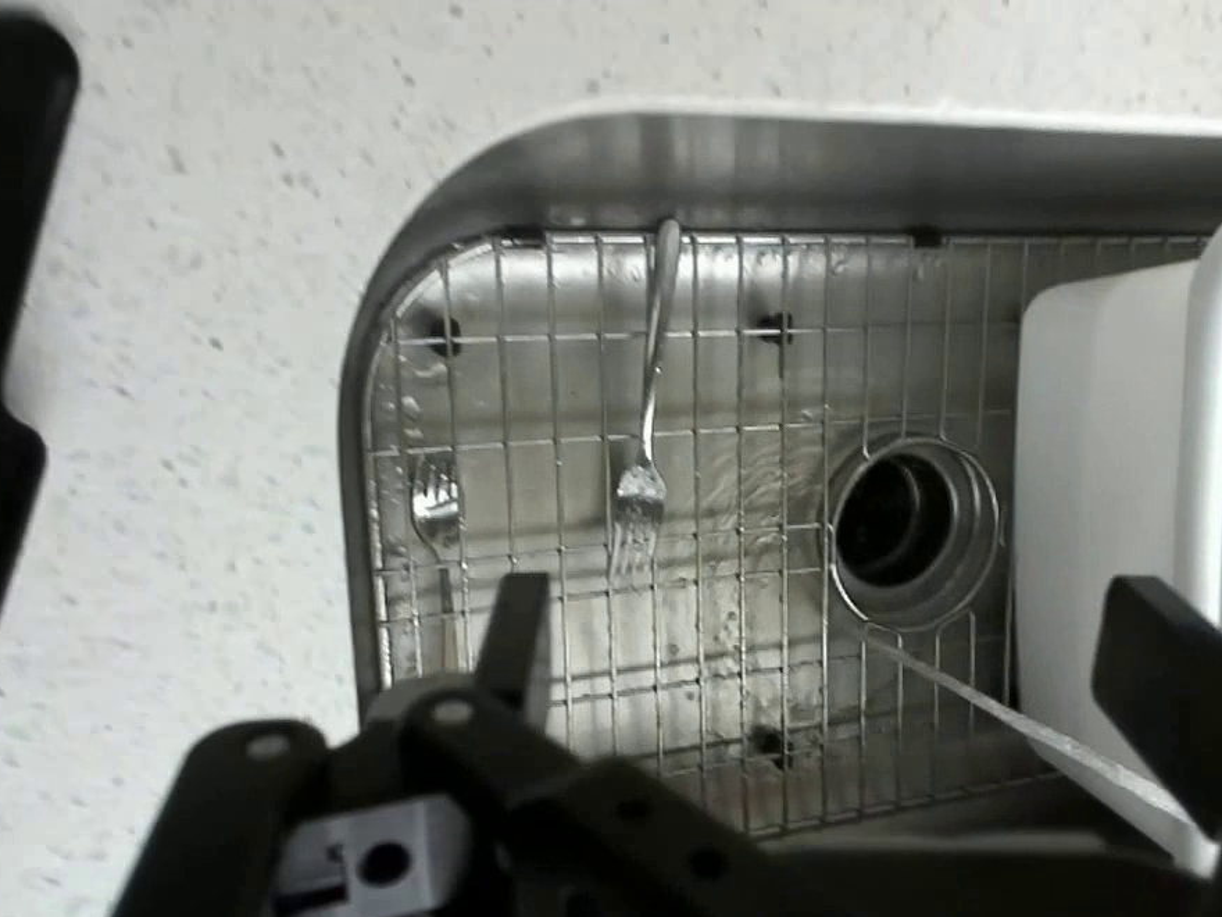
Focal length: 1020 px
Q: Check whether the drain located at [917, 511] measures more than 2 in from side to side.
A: Yes.
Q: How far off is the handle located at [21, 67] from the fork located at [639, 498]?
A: 14.0 in.
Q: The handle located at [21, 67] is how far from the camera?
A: 9.6 in.
